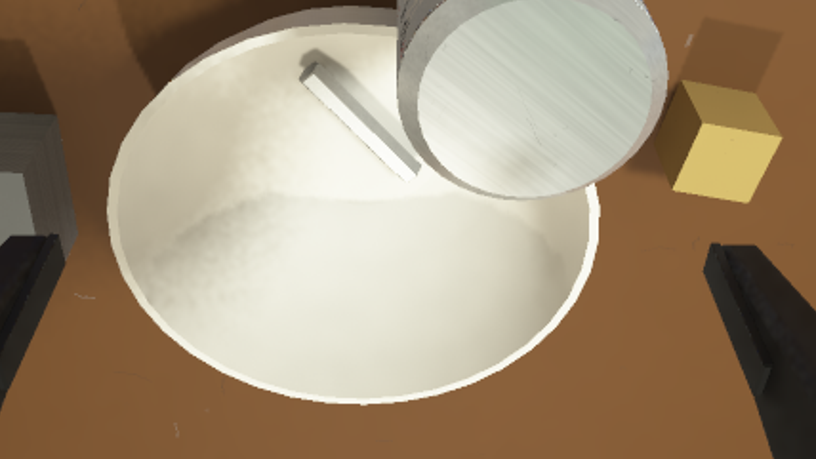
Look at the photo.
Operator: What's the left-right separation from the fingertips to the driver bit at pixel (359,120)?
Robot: left by 1.4 centimetres
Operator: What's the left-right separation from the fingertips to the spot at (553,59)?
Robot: right by 3.0 centimetres
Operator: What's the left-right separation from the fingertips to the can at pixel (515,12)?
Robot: right by 2.3 centimetres
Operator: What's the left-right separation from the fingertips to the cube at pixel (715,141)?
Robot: right by 10.7 centimetres
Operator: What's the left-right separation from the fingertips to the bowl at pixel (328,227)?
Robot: left by 2.9 centimetres
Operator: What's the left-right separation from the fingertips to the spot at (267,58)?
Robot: left by 4.4 centimetres
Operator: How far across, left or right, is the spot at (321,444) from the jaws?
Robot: left by 4.1 centimetres
